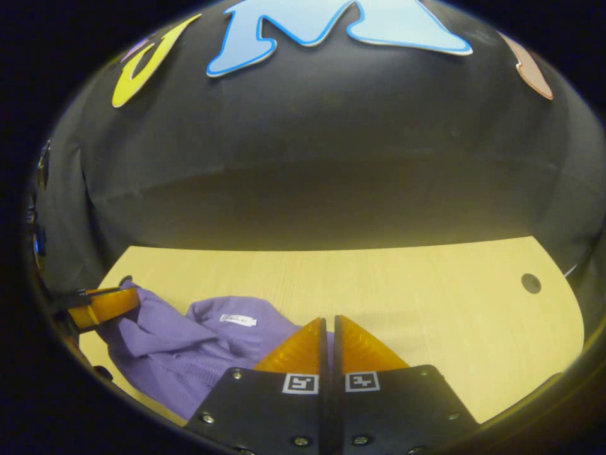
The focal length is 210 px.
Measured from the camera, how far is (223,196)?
0.318 metres

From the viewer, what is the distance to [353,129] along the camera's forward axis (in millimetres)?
216

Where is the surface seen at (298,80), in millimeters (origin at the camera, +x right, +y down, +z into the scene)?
(-13, -202, 185)

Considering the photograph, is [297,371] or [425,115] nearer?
[297,371]

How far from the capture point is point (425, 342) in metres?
0.172

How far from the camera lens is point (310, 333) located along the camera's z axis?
0.116 metres

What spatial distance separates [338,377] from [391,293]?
21.7 cm

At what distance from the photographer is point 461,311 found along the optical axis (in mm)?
189

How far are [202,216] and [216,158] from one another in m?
0.138

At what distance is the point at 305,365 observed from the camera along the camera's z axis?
7.8 cm

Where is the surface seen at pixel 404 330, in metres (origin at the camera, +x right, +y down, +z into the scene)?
(0.121, 0.143, 0.196)

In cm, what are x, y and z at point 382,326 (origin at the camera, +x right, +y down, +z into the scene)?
(9.5, 13.9, 20.9)

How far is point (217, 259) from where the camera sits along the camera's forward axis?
38.5 cm

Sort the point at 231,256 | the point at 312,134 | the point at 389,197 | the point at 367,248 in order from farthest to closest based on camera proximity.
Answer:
the point at 231,256 > the point at 367,248 > the point at 389,197 > the point at 312,134

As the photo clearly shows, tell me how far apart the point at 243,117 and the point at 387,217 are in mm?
267

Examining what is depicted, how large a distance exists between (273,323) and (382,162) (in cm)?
26.7

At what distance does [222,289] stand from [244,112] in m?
0.307

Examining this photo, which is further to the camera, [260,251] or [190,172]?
[260,251]

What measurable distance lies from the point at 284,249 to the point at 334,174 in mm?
184

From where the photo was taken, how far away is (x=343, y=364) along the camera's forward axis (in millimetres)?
76

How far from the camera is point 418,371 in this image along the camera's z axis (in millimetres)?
53

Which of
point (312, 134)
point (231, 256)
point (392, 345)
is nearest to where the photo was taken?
point (392, 345)
